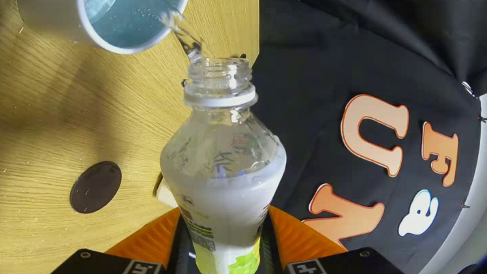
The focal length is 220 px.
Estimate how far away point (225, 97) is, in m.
0.085
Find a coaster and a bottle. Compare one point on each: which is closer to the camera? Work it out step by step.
Coaster: at (95, 187), depth ≈ 26.2 cm
Bottle: at (221, 180), depth ≈ 8.1 cm
Comparison: 8.1 < 26.2
Closer to the camera: bottle
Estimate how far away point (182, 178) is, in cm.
8.4
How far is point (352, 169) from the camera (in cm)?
66.2
